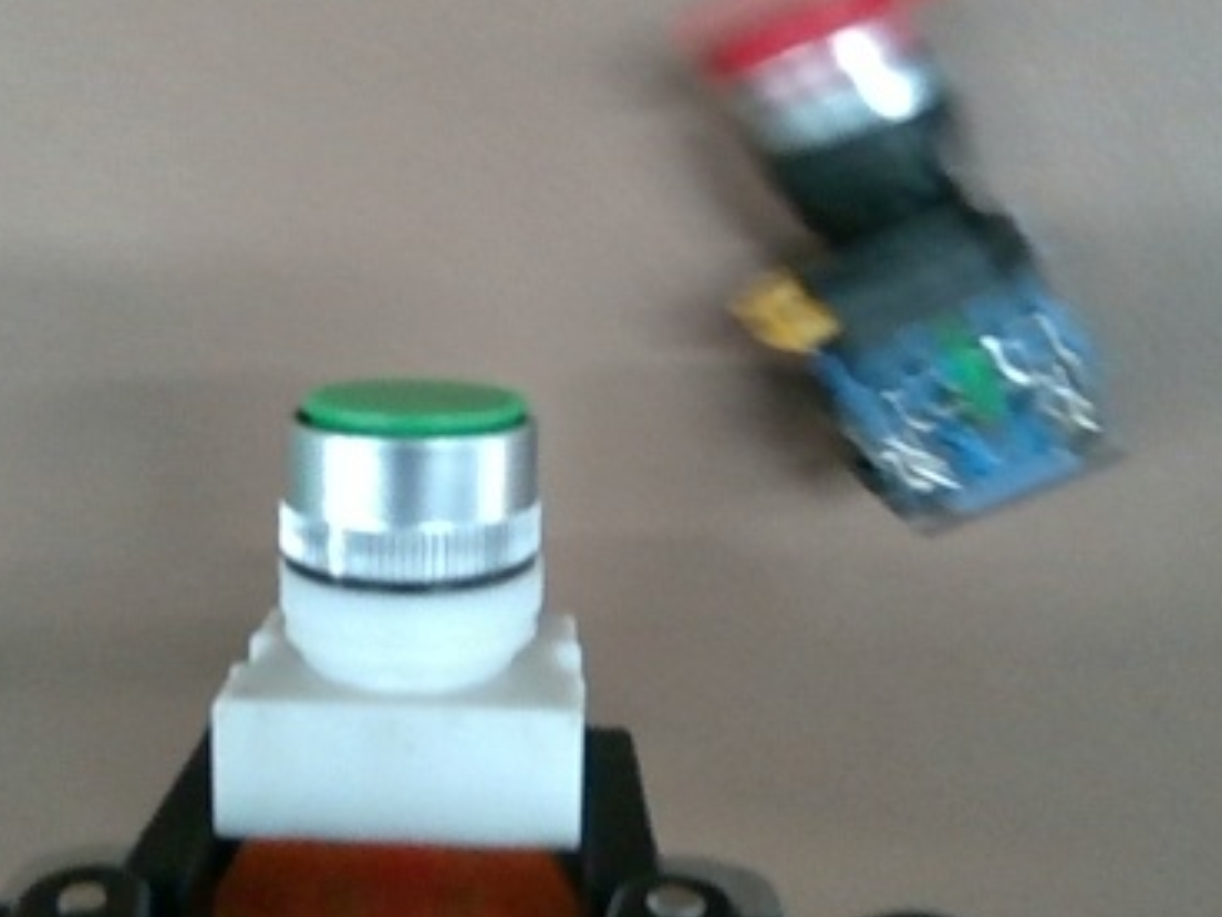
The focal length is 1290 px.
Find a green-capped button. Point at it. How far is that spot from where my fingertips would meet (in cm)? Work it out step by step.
Where the fingertips would meet: pixel (414, 849), depth ≈ 16.4 cm
Green-capped button: pixel (393, 407), depth ≈ 13.0 cm
Ahead = object depth − fingertip depth = 13.0 − 16.4 = -3.4 cm
Right of the fingertips ≈ 0.0 cm
Down from the fingertips ≈ -5.8 cm
Distance = √(ahead² + right² + down²) = √((-3.4)² + 0.0² + (-5.8)²) = 6.7 cm
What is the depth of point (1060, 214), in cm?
20.5
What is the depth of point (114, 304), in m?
0.208
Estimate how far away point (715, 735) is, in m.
0.214
